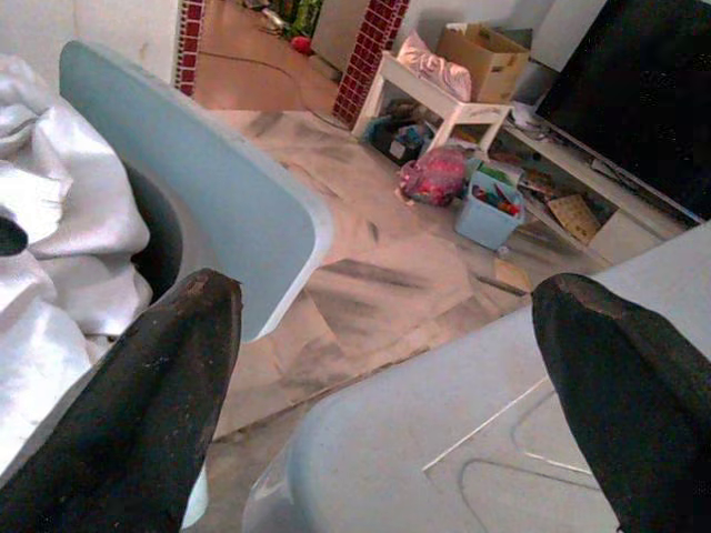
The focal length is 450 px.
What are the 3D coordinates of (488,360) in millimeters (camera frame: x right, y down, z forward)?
(45, 34, 156)

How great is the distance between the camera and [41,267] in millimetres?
227

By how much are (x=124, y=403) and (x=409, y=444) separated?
80mm

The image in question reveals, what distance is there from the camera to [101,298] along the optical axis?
0.855 feet

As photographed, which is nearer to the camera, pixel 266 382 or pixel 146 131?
pixel 146 131

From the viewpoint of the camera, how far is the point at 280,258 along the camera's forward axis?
373 mm

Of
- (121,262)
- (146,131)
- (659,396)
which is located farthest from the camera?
(146,131)

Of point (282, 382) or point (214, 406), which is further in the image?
point (282, 382)

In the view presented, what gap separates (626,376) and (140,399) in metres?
0.074

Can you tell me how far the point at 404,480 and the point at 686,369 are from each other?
2.72 inches

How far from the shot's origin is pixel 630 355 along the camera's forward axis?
0.235ft

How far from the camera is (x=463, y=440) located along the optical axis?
0.127 meters

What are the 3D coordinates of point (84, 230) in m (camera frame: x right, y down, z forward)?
(-0.175, -0.019, 0.290)

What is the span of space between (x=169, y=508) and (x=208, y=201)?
0.351 meters

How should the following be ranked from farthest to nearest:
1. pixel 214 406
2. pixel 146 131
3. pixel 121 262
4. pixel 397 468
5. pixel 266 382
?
pixel 266 382, pixel 146 131, pixel 121 262, pixel 397 468, pixel 214 406

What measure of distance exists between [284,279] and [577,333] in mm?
308

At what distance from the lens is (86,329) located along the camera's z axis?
0.783 feet

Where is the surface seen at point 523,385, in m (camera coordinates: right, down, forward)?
(0.056, 0.042, 0.153)

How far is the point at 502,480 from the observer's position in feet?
0.397

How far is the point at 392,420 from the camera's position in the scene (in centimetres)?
12.4

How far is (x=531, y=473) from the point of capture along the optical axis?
0.126m

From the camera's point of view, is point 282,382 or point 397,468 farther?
point 282,382

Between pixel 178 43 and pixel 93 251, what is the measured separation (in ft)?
3.949
